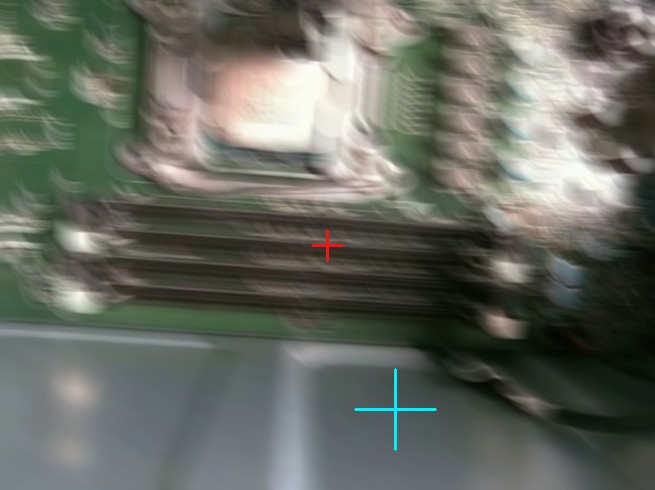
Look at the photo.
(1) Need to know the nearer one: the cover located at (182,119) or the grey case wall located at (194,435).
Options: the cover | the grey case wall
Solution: the grey case wall
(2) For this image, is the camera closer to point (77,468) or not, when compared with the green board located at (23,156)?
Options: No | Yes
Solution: Yes
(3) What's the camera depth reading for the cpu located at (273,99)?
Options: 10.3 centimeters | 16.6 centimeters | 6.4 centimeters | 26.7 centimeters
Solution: 16.6 centimeters
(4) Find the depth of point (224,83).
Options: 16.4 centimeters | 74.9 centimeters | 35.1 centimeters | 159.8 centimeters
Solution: 16.4 centimeters
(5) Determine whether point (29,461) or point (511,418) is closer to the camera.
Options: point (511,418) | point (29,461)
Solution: point (29,461)
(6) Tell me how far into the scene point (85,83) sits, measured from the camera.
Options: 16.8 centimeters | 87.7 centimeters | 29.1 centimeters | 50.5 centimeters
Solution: 16.8 centimeters
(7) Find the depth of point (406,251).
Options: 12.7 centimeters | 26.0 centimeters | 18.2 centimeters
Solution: 18.2 centimeters
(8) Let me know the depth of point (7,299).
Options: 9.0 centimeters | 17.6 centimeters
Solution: 17.6 centimeters
